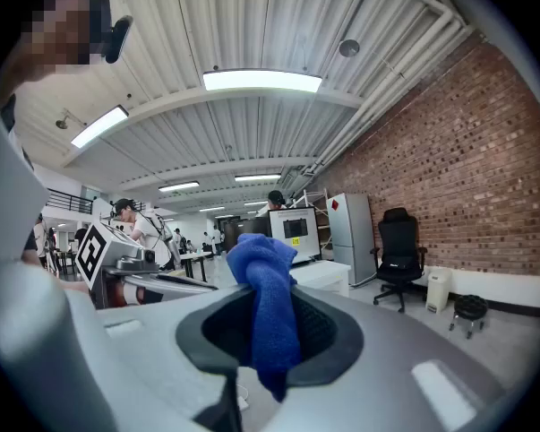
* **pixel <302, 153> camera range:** 3207 mm
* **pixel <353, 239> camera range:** 1862 mm
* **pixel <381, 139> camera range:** 1547 mm
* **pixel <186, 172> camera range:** 3006 mm
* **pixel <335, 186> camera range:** 3028 mm
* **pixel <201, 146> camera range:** 2403 mm
